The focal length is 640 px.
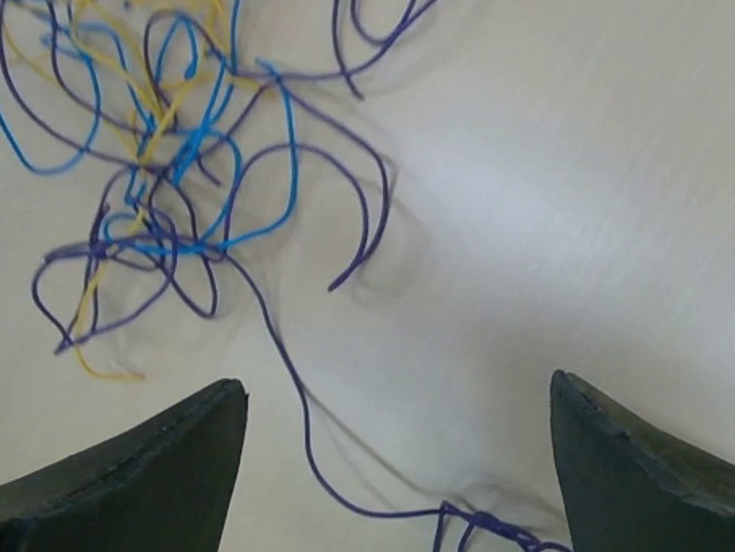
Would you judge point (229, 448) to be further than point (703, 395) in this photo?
No

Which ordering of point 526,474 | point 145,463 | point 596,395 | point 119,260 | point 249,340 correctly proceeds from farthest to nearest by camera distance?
point 119,260
point 249,340
point 526,474
point 596,395
point 145,463

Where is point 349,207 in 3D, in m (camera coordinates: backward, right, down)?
(-0.244, -0.006, -0.026)

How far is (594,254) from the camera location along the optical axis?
0.200 meters

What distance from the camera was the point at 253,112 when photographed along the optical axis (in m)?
0.268

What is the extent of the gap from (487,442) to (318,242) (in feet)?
0.320

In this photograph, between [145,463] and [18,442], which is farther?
[18,442]

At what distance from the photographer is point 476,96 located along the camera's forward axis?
0.225 m

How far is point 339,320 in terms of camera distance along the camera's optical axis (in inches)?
9.46

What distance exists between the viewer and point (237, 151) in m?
0.269

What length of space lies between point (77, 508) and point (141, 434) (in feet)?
0.095

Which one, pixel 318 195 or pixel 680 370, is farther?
pixel 318 195

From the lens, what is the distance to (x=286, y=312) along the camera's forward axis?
252mm

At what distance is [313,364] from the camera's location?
9.59 inches

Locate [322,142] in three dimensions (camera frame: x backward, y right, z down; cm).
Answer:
(-25.2, -1.7, -5.1)

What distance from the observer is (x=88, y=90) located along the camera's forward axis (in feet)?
1.028

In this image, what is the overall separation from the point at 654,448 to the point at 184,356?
21.6 centimetres

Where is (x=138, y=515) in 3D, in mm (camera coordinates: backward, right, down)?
(-94, -33, 35)

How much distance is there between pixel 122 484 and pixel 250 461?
0.170 metres

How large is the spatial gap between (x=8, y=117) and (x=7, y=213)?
0.160 ft

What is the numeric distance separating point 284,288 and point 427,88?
9.2 centimetres

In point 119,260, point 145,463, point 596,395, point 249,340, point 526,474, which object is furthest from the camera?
point 119,260

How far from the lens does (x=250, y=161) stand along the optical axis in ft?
0.874
